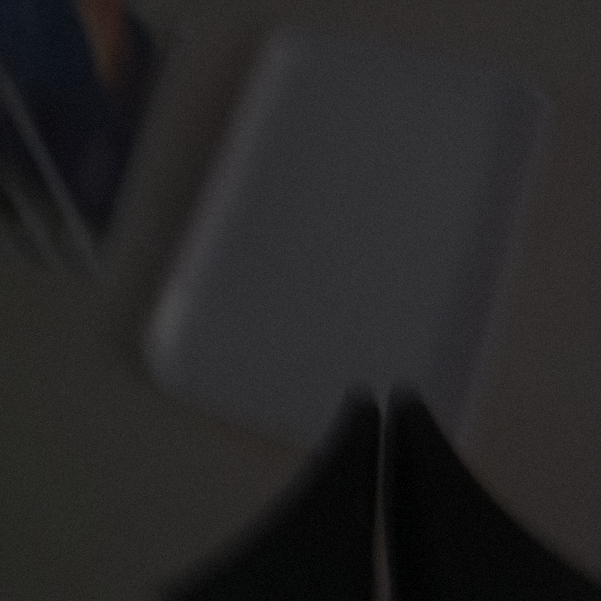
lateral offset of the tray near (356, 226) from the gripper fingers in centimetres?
Left by 2 centimetres
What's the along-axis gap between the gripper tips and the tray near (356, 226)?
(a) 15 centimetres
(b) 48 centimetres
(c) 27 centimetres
c
